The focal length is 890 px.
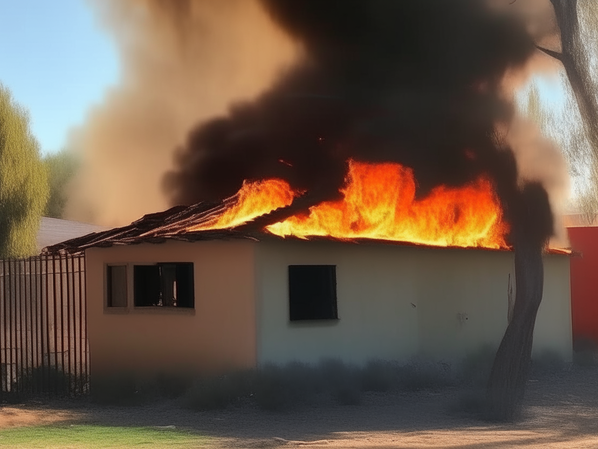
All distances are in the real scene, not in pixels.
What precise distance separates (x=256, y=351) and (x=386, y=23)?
6.56 metres

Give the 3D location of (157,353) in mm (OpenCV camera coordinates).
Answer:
(-2355, 2136, 14730)

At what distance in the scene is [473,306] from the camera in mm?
17140

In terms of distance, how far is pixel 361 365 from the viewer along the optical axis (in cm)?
1482

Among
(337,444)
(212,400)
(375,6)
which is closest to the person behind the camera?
(337,444)

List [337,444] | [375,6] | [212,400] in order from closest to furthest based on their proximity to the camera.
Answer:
[337,444]
[212,400]
[375,6]

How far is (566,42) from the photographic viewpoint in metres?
13.4

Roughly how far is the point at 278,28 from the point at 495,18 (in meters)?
5.14

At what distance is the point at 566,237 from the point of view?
20.9 metres

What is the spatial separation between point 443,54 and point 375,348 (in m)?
5.07

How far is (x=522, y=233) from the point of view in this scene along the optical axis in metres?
13.0

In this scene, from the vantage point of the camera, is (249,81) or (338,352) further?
(249,81)

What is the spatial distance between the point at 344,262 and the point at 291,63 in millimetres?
4828

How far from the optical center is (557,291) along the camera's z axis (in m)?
19.2

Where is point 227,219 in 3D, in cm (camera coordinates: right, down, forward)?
(-120, -9, 1502)

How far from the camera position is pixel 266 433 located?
1091 cm

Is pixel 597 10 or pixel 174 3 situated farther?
pixel 174 3

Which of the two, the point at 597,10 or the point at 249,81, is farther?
the point at 249,81

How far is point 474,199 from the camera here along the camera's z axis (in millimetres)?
16201

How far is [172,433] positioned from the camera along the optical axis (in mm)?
10979

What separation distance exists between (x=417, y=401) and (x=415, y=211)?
3953mm

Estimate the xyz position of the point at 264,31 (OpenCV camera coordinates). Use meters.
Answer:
(-0.71, -3.96, 18.18)

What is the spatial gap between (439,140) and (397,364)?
387 centimetres
